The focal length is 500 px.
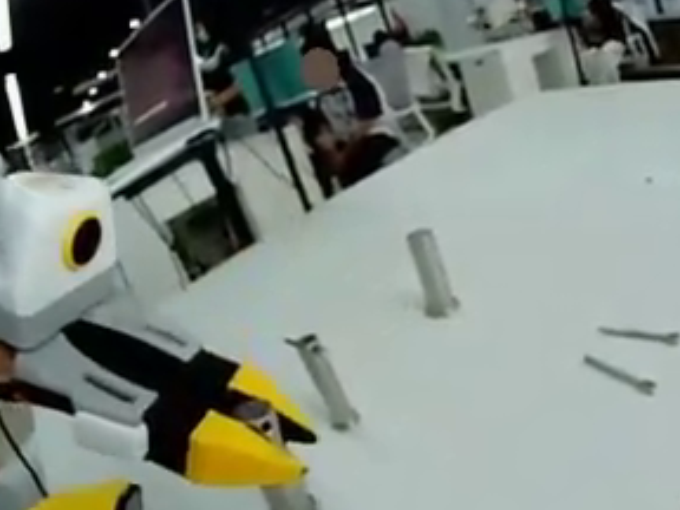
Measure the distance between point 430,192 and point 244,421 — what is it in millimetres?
496

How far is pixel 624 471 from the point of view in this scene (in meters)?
0.182

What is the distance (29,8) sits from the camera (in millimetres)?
3304

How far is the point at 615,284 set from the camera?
1.024 ft

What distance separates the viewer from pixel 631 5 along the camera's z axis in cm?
383.4

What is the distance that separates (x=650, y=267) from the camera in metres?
0.311

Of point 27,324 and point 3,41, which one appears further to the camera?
point 3,41

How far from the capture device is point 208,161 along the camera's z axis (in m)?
0.958

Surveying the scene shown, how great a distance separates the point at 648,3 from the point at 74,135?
6.207 metres

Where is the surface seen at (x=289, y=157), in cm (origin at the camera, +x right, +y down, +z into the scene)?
(-19.9, -37.9, 191.0)

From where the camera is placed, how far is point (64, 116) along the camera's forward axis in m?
4.654

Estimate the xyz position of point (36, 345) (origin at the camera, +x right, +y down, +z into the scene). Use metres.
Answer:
(-0.130, 0.037, 0.182)

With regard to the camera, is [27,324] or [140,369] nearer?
[27,324]

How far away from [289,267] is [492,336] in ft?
1.004

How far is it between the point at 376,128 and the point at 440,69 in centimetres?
130.4

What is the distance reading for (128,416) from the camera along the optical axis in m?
0.178

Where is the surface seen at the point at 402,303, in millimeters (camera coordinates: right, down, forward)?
(51, 40, 406)

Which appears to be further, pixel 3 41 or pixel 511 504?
pixel 3 41

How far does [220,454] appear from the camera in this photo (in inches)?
7.14

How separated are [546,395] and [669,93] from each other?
31.15 inches

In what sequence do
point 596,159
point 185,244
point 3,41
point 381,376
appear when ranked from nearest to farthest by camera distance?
1. point 381,376
2. point 596,159
3. point 185,244
4. point 3,41

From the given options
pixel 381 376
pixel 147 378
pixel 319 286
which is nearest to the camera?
pixel 147 378

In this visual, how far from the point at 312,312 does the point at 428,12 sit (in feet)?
19.333
